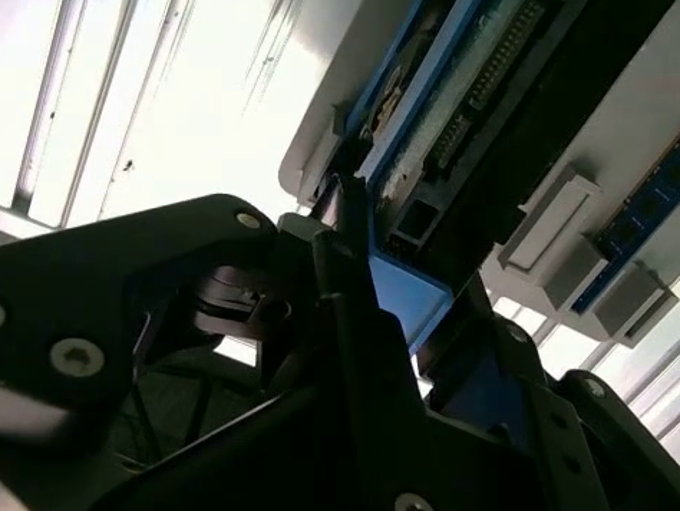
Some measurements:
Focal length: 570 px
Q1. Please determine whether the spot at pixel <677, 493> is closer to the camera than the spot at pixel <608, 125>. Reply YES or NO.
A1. YES

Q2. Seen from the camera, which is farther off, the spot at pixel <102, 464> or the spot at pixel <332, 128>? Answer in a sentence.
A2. Of the spot at pixel <102, 464> and the spot at pixel <332, 128>, the camera is farther from the spot at pixel <332, 128>.

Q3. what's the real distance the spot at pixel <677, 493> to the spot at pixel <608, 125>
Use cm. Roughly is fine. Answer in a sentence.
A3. The vector from the spot at pixel <677, 493> to the spot at pixel <608, 125> has a length of 20 cm.

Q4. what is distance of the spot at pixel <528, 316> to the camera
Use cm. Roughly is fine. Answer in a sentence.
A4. As far as I can tell, the spot at pixel <528, 316> is 31 cm from the camera.

